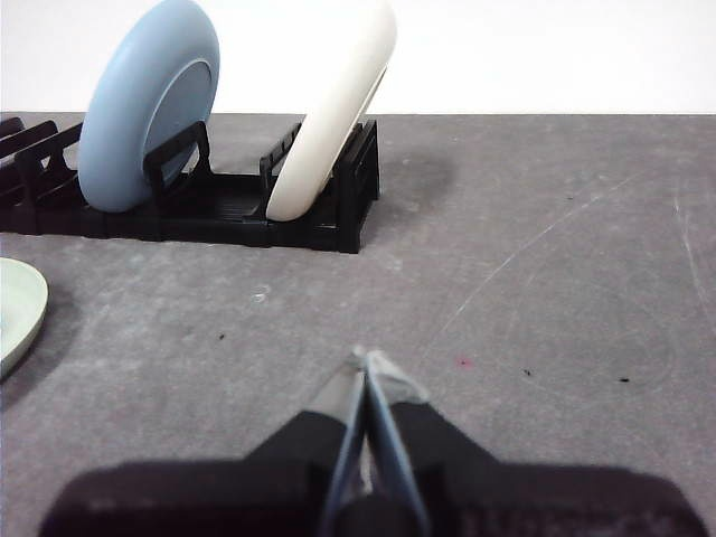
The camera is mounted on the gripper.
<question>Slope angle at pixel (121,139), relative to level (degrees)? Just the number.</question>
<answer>68</answer>
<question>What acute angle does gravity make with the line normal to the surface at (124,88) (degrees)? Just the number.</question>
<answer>86</answer>
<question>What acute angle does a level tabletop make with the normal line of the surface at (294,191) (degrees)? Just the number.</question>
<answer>34</answer>
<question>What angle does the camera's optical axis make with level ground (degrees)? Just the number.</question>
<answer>33</answer>
